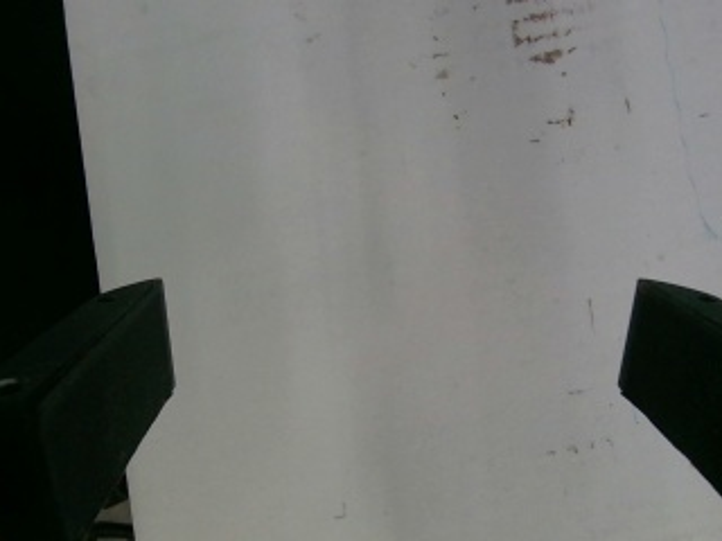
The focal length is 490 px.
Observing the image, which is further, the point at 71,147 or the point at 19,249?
the point at 71,147

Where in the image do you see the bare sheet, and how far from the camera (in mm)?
(382, 226), 244 mm

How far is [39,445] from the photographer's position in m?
0.056

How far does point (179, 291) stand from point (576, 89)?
0.733ft

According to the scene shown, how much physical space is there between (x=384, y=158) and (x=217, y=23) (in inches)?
4.29

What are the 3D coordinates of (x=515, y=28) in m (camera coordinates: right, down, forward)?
(0.078, -0.123, 0.249)

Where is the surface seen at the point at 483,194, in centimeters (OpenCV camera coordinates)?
(6.1, -3.8, 24.6)

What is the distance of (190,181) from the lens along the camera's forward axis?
242 mm

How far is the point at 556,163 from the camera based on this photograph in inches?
9.74

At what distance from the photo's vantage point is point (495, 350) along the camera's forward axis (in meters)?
0.243

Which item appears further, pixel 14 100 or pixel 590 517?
pixel 14 100

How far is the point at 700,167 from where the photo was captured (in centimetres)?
24.9

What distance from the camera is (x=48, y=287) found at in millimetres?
342

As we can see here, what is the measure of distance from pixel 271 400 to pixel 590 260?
172mm

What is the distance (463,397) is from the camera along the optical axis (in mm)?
241

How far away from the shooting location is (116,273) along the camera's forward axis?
23.9 cm

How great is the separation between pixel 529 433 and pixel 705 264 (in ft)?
0.402
